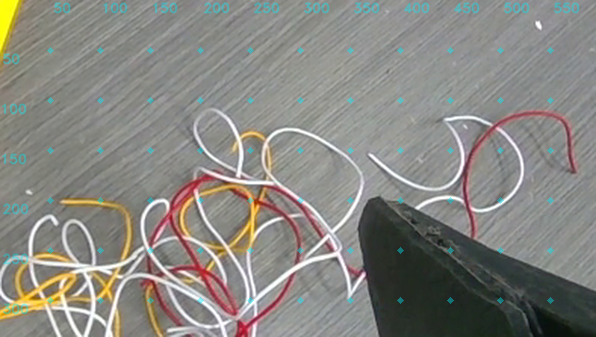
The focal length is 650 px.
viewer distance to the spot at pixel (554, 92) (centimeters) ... 40.8
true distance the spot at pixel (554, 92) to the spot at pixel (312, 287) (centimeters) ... 18.6
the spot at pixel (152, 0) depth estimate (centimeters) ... 33.4
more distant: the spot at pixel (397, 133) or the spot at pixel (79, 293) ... spot at pixel (397, 133)
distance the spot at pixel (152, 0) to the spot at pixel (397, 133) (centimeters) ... 15.2
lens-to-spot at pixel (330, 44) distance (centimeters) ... 36.5
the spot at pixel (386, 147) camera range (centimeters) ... 37.0
